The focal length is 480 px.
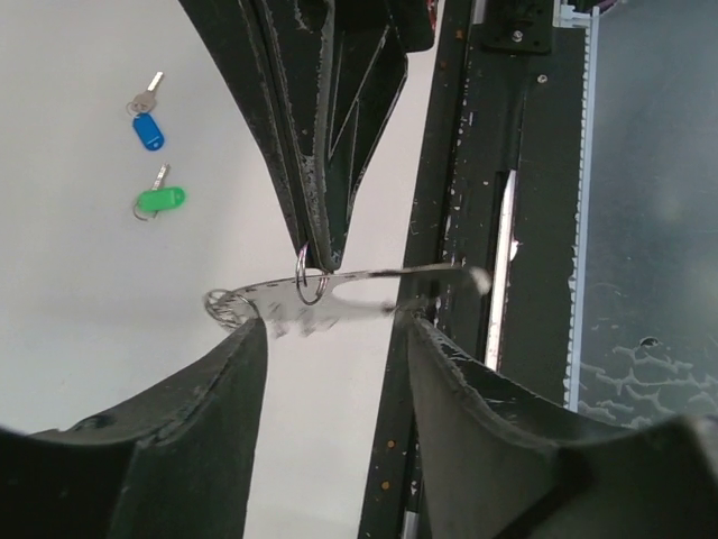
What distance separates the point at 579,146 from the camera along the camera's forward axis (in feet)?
1.569

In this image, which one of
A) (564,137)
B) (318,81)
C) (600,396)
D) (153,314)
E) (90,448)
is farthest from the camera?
(564,137)

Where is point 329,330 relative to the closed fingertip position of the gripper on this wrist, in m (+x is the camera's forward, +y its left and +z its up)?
(0.291, 0.021, -0.037)

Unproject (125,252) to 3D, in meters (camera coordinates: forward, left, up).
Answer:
(0.465, 0.231, 0.017)

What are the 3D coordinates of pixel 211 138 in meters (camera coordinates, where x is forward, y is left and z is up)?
(0.498, 0.155, 0.136)

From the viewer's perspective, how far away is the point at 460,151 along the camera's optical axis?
0.483 metres

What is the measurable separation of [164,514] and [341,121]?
0.390 feet

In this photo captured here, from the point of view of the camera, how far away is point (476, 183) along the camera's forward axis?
47.2 centimetres

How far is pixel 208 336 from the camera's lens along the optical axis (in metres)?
0.441

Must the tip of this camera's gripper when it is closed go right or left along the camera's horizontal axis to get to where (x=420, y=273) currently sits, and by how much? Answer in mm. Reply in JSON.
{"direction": "right", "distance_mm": 64}

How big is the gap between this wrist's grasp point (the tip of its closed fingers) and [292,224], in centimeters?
3.6

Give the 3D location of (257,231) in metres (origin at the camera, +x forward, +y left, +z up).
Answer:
(0.467, 0.100, 0.037)

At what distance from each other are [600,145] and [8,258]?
598 mm

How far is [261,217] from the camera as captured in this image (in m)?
0.472

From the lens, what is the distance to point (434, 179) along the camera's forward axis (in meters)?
0.485

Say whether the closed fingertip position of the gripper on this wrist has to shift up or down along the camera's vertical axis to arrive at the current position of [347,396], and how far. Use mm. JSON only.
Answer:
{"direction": "down", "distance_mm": 94}

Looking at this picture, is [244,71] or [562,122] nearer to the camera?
[244,71]

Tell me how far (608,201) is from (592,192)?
0.053ft

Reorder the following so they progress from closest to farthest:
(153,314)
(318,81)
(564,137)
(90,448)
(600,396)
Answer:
(90,448)
(318,81)
(600,396)
(153,314)
(564,137)

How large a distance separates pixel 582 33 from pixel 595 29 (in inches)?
0.56

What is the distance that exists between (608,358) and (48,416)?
50.1 cm

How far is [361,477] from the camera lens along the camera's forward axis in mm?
406

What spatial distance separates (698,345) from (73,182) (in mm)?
613

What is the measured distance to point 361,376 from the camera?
0.429 meters

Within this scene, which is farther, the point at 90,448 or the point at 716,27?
the point at 716,27

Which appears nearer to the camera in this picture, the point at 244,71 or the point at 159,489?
the point at 159,489

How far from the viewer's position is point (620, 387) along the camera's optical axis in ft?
1.362
